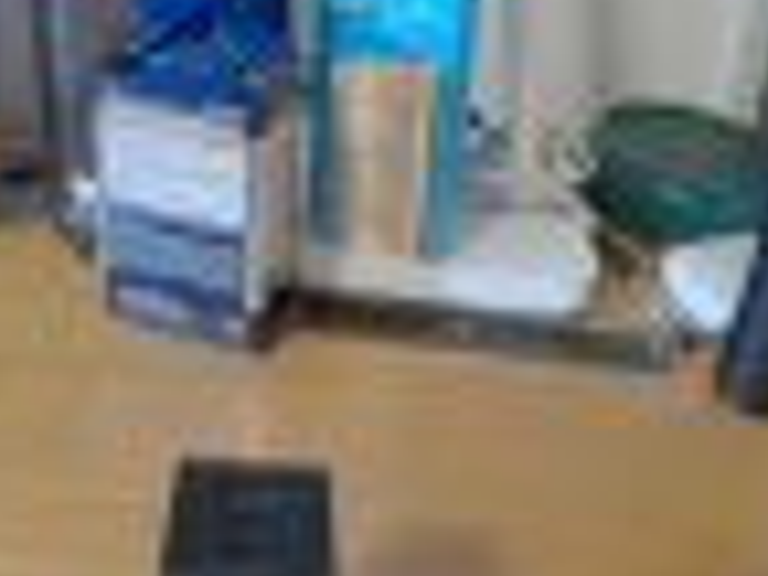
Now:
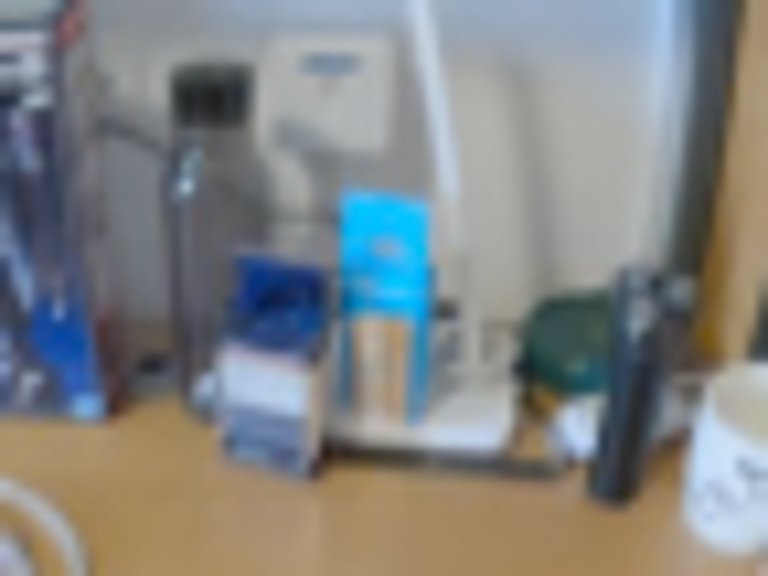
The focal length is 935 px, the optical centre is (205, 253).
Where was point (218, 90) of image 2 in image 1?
out of view
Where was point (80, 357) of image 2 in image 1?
out of view
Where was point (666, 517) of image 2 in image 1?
out of view
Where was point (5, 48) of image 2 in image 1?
out of view
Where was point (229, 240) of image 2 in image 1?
out of view
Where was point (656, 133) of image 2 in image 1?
out of view
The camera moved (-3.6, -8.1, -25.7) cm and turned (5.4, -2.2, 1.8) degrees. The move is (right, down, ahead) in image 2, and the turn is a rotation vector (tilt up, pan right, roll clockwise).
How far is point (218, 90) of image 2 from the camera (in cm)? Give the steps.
In image 1: out of view, so can't triangulate
Depth ≈ 57.8 cm
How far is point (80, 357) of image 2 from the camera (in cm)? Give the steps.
In image 1: out of view, so can't triangulate
Depth ≈ 64.8 cm
